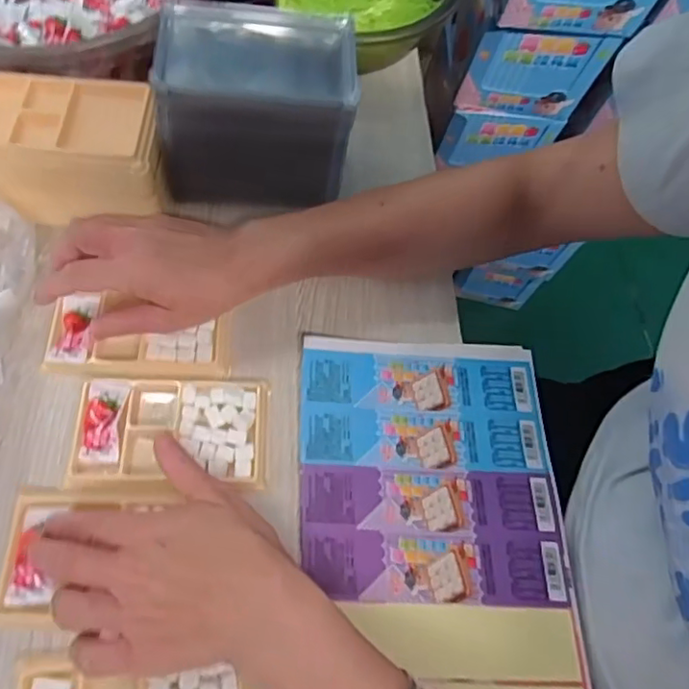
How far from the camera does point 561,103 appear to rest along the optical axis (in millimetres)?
716

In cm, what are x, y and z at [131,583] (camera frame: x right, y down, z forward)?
(-11.7, 12.6, 32.3)

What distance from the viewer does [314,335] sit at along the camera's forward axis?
0.447m

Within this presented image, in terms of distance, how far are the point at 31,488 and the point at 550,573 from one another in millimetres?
346

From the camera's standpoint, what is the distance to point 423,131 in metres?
0.540

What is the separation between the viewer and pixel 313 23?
399mm

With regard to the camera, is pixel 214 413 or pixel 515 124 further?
pixel 515 124

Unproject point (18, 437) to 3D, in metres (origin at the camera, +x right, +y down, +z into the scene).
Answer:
(-0.233, 0.064, 0.402)

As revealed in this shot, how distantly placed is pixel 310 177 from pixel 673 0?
42.8cm

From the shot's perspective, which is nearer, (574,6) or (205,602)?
(205,602)

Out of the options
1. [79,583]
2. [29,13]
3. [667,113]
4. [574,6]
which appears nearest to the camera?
[667,113]

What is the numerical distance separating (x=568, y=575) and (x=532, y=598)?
0.098 ft

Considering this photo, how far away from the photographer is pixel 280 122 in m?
0.394

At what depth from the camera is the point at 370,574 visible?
15.58 inches

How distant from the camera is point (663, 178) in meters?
0.306

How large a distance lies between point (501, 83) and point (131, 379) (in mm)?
554

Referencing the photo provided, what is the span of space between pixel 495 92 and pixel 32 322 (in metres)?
0.583

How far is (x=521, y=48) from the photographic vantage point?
2.096 feet

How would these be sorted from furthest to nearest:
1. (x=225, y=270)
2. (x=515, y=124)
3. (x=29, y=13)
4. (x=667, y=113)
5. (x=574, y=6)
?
(x=515, y=124)
(x=574, y=6)
(x=29, y=13)
(x=225, y=270)
(x=667, y=113)

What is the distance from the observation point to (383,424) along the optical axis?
1.420 ft

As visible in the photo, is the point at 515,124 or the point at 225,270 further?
the point at 515,124

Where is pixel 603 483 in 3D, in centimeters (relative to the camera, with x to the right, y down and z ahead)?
(16.7, 8.7, 42.5)

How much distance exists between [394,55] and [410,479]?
0.407 meters
